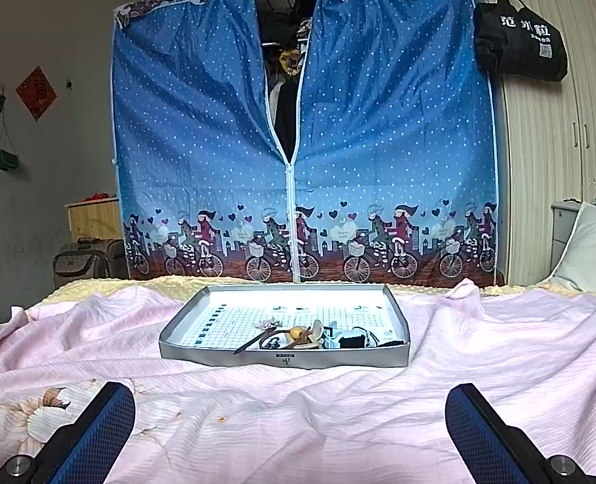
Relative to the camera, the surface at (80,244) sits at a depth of 158.0 cm.
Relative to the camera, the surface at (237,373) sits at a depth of 42.9 cm.
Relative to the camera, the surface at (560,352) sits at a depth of 38.6 cm.
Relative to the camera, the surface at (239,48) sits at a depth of 127.2 cm.
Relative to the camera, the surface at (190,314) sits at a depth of 60.9 cm.
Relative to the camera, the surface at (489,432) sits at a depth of 7.3 cm.
